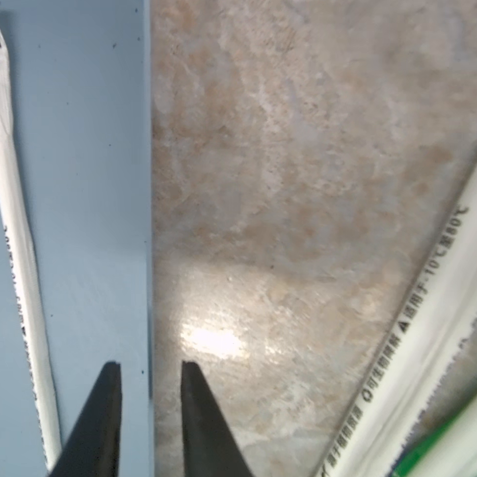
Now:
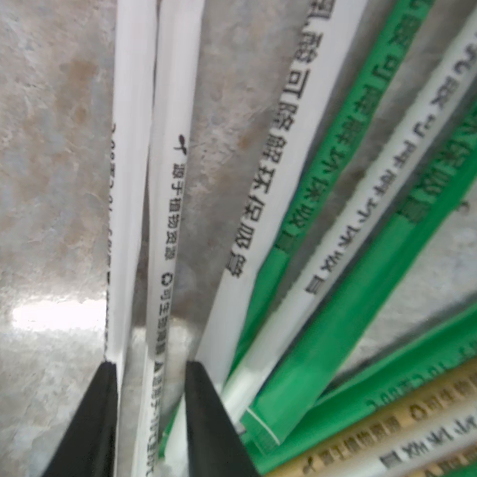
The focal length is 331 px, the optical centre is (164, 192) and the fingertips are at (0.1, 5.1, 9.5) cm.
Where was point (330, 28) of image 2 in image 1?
out of view
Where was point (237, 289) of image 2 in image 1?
out of view
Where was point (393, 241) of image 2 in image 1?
out of view
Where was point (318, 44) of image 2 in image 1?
out of view
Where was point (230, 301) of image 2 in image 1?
out of view
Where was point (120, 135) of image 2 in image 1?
[473, 219]
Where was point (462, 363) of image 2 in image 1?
out of view
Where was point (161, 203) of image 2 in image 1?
out of view
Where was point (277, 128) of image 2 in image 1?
out of view
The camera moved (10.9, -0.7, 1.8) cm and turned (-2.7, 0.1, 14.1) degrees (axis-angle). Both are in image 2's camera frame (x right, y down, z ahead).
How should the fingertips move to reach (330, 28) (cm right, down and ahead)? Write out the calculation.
In image 1: out of view, so can't triangulate
Depth: about 7.6 cm
Right of the camera: about 3.8 cm
Down from the camera: about -3.5 cm
Offset = (right, down, depth) - fingertips = (3.8, -3.5, 7.6) - (0.1, 5.1, 9.5) = (3.7, -8.6, -1.9) cm
Between the fingers? no
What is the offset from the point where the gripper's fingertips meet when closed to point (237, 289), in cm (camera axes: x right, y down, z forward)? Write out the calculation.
In image 1: out of view, so can't triangulate
Depth: about 9.2 cm
Right of the camera: about 2.0 cm
Down from the camera: about 2.5 cm
Offset = (right, down, depth) - fingertips = (2.0, 2.5, 9.2) - (0.1, 5.1, 9.5) = (1.9, -2.6, -0.3) cm
Between the fingers? no
